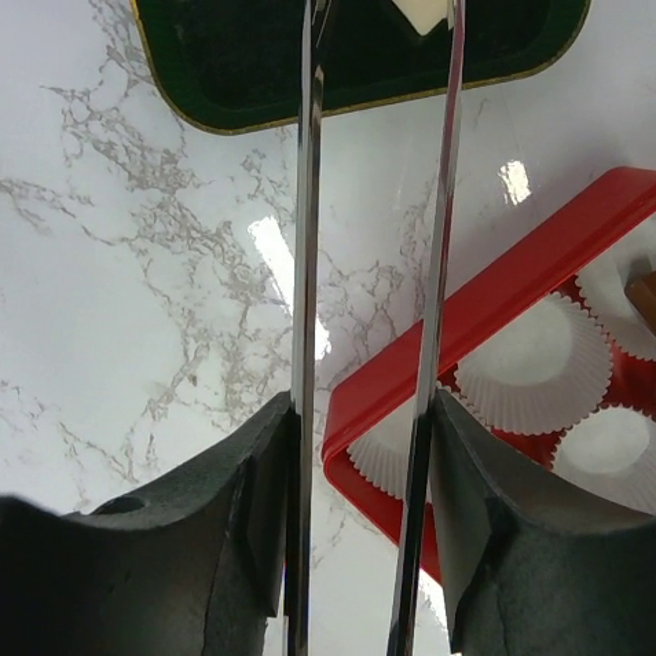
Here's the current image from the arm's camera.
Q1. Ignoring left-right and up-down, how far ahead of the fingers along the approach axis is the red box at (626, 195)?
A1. 102 millimetres

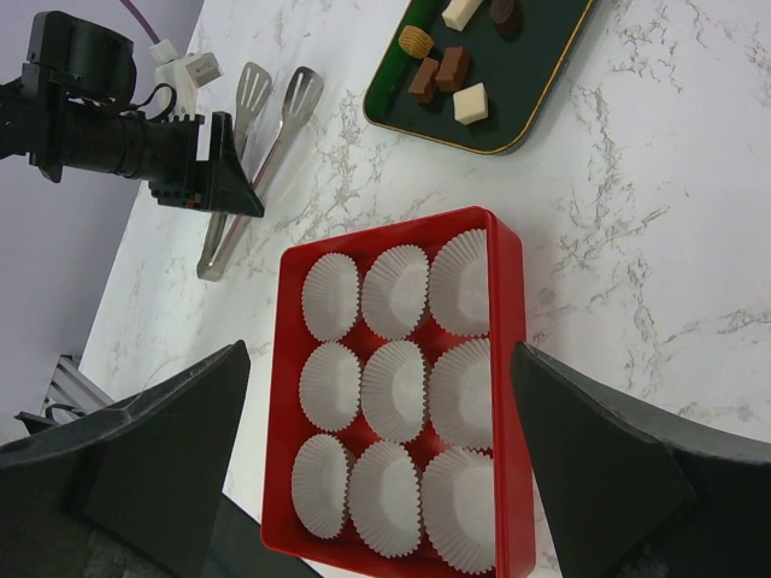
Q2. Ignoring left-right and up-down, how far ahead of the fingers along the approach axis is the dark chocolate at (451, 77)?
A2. 330 millimetres

